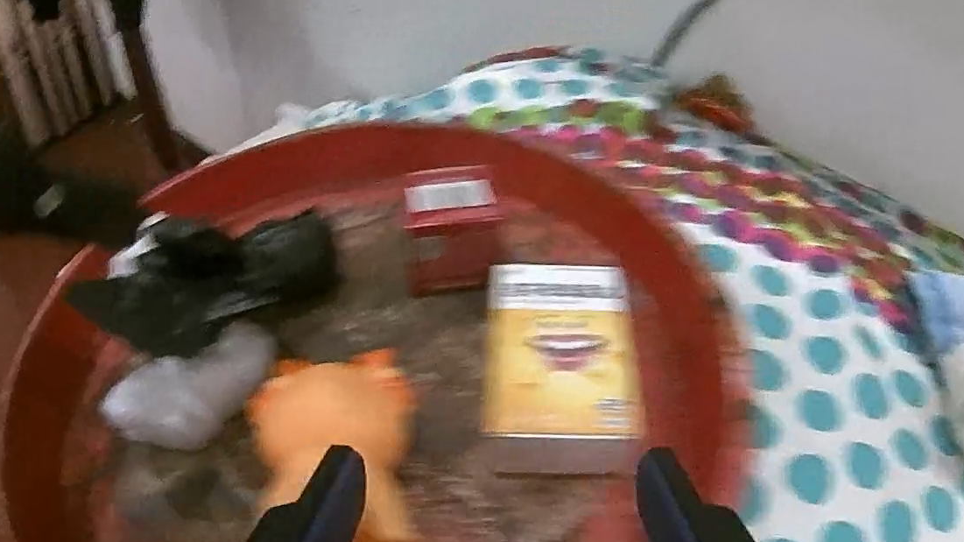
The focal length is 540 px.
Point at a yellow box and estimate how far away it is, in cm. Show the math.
Location: (561, 371)
Edges: (486, 349), (633, 352)
Size in pixels = sqrt((633 - 486)**2 + (352 - 349)**2) = 147 px
Actual size ~ 5.6 cm
Depth = focal length * actual size / size in pixels = 540 * 5.6 / 147 = 20.6 cm
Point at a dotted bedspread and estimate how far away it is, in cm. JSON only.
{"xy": [841, 406], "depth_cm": 21.7}
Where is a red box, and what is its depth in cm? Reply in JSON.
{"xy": [452, 222], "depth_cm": 23.3}
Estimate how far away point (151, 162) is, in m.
1.586
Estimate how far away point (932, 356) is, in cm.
23.1
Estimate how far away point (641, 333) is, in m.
0.247
